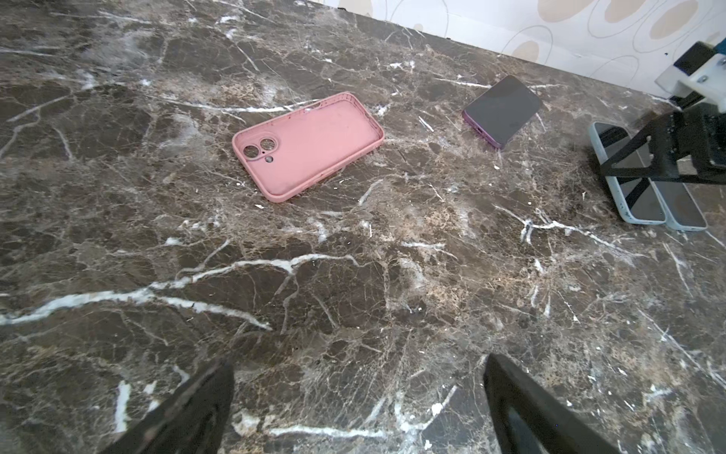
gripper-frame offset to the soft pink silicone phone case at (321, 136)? 3.7 centimeters left / 4.7 centimeters up / 22.2 centimeters forward.
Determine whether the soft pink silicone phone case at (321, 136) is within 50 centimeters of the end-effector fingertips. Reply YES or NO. YES.
